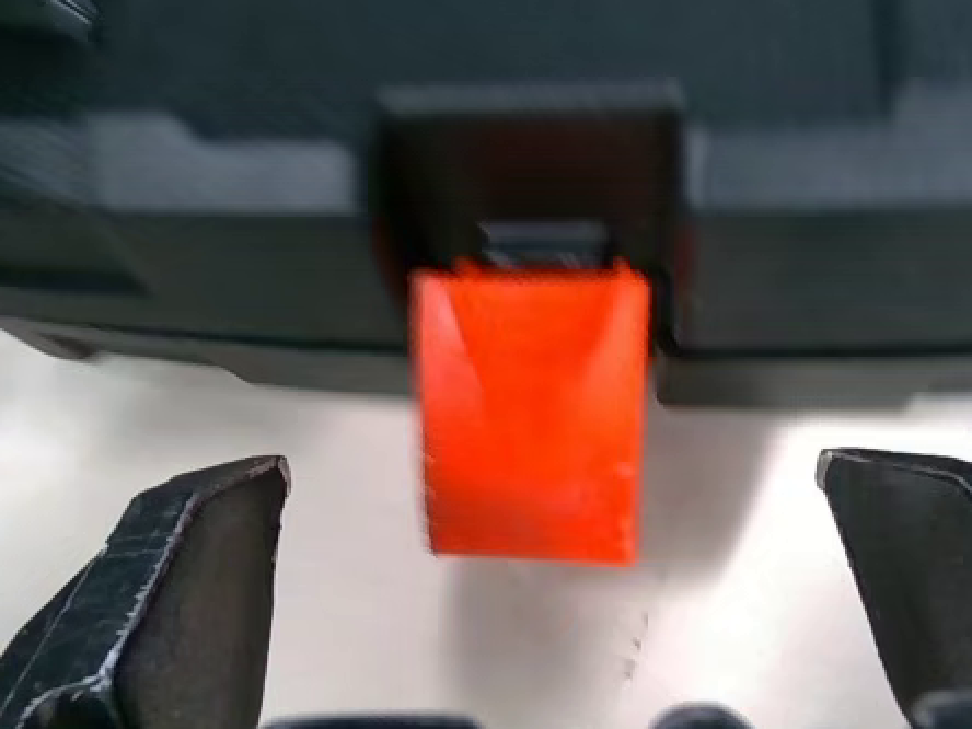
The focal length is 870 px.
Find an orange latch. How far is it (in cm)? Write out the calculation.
Position in the image: (530, 357)
Endpoints: (530, 270), (530, 557)
Span in pixels = 557 - 270 = 287 px
Physical span ≈ 3.5 cm
Depth = focal length · physical span / span in pixels = 870 · 3.5 / 287 = 10.6 cm
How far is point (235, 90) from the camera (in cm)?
11.0
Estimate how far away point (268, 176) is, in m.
0.107
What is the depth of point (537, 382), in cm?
10.2
